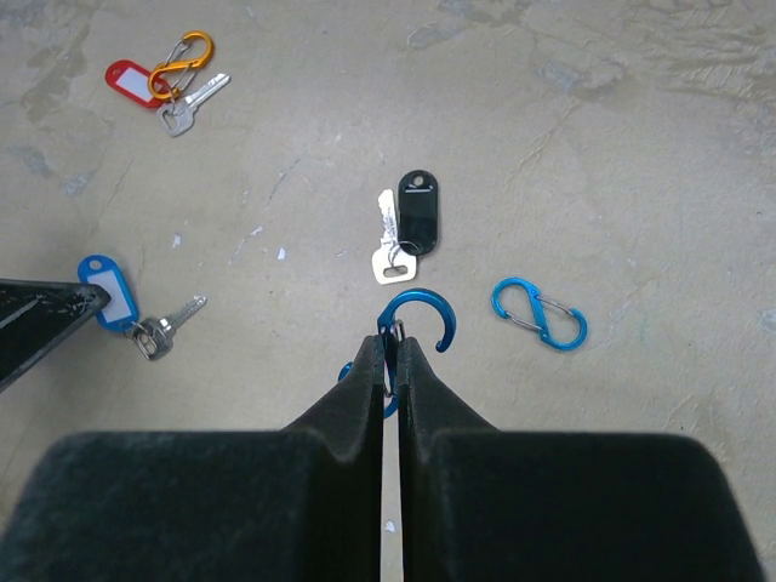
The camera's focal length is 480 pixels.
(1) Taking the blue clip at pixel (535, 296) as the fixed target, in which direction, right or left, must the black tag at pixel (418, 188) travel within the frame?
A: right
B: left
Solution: A
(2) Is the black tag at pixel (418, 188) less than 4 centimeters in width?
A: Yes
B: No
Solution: A
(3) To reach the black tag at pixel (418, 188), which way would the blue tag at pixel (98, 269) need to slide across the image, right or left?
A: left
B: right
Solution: B
